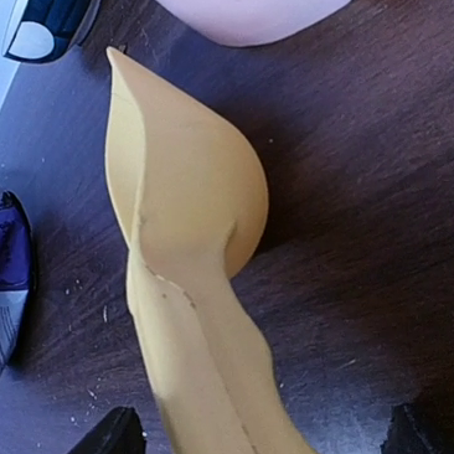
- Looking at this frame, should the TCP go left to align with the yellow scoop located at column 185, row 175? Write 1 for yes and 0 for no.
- 1
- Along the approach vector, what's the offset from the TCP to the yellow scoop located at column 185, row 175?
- Something like 3.1 centimeters.
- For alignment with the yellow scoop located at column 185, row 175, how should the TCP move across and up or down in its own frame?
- Go 1.9 centimeters to the left and 5.4 centimeters up.
